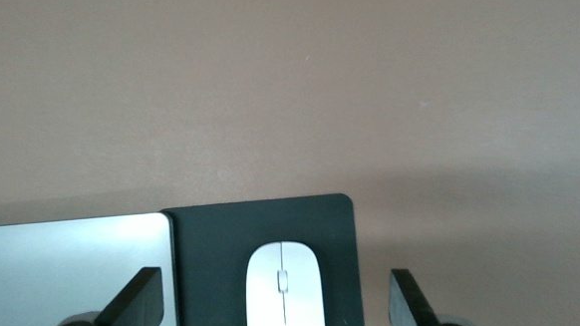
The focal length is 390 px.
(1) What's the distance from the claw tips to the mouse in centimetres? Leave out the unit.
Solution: 14.6
